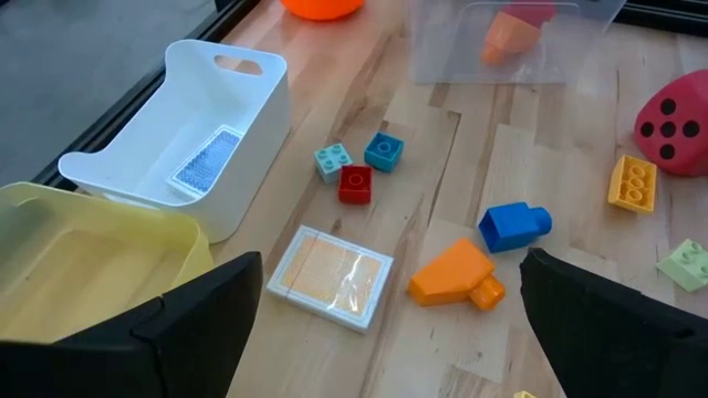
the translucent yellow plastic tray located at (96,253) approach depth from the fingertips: 20.0 cm.
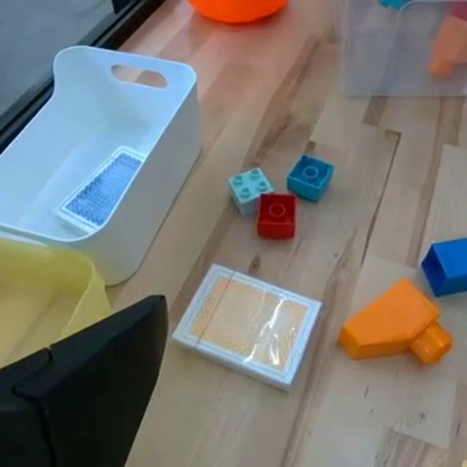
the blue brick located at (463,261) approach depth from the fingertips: 19.6 cm.
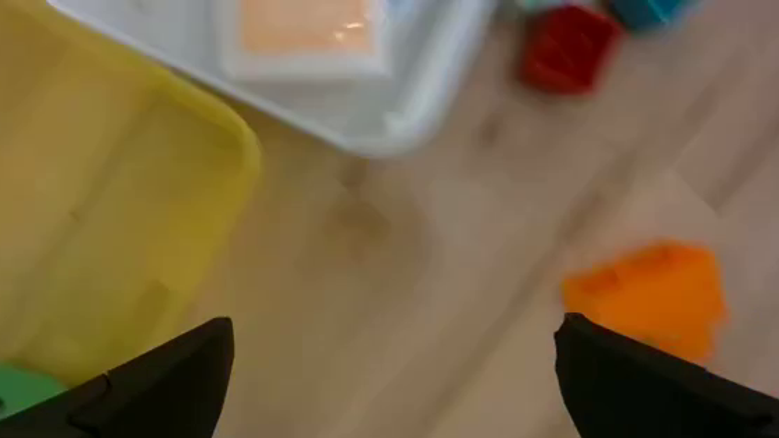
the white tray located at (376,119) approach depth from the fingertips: 13.5 cm.
